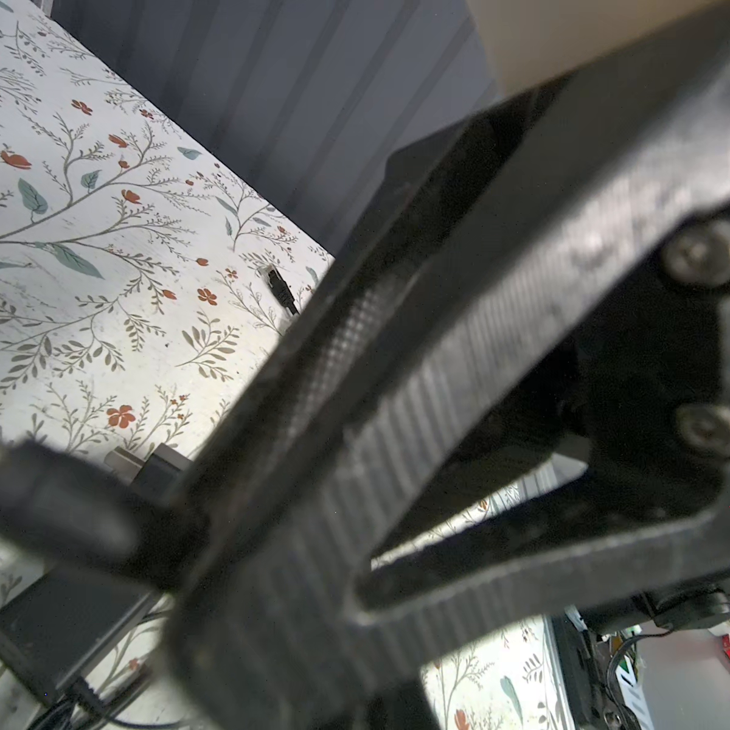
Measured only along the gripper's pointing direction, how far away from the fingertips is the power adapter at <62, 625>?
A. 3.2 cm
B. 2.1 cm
A
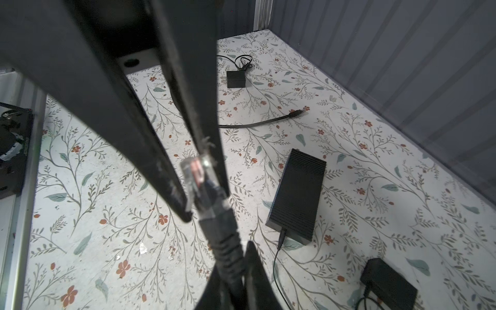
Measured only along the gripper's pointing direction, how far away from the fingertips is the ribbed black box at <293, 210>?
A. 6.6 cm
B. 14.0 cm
B
